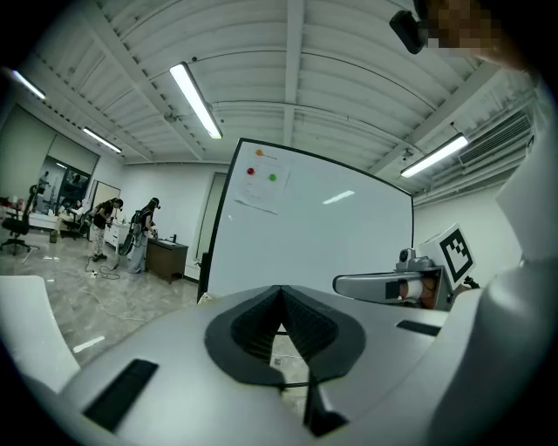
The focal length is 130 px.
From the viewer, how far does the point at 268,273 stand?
530mm

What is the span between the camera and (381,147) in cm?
159.9

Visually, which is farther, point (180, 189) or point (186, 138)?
point (180, 189)

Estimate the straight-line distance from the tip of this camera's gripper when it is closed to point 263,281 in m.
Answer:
0.463

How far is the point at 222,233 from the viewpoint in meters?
0.528

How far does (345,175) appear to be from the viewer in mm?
629

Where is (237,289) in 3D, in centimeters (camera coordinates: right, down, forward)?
(-17.2, 28.6, 50.6)

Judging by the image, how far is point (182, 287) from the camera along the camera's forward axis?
83.04 inches

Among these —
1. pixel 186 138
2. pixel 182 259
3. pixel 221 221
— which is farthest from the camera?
pixel 182 259

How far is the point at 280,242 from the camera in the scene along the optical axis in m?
0.551

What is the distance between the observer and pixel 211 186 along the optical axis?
2819mm

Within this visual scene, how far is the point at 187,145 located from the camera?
205.2 centimetres

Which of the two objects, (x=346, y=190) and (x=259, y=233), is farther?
(x=346, y=190)

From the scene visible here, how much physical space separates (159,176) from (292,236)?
419.1cm

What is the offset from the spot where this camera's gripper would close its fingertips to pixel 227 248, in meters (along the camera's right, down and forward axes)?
(-0.222, 0.059, 0.413)

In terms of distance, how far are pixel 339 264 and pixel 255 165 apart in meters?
0.608

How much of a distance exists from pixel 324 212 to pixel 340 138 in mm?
1819

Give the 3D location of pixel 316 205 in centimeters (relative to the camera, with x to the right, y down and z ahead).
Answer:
(17.3, -7.8, 59.0)

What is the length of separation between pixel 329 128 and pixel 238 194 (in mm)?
1833

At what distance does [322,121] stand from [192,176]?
3032 mm

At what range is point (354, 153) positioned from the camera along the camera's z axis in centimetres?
193.9

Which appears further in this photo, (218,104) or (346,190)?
(218,104)

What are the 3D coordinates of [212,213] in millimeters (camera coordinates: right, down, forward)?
(-1477, -183, 2755)

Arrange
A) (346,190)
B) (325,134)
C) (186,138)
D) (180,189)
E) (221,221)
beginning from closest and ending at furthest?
(221,221) < (346,190) < (325,134) < (186,138) < (180,189)

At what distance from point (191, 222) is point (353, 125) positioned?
3.527m

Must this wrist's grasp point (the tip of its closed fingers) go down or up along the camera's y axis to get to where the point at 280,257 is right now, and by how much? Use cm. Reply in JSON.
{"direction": "down", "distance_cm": 9.7}

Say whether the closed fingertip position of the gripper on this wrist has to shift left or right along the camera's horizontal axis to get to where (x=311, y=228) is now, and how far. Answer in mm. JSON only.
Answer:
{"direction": "right", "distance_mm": 140}
